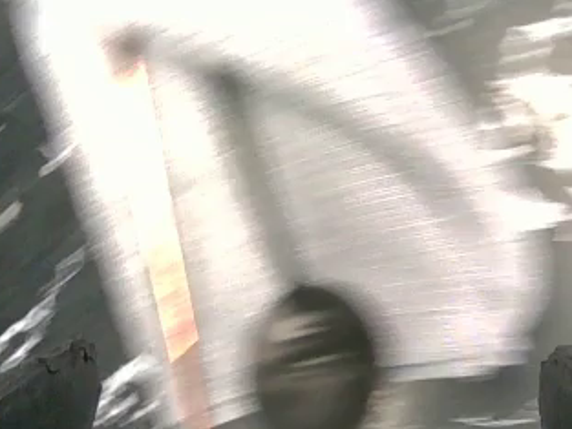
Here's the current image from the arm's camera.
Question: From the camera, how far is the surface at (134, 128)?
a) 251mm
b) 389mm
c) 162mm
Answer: a

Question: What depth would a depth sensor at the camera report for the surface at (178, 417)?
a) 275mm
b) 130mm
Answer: a

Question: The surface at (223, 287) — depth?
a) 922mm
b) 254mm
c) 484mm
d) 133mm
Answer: b

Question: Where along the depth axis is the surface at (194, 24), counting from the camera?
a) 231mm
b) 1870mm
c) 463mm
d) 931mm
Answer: a

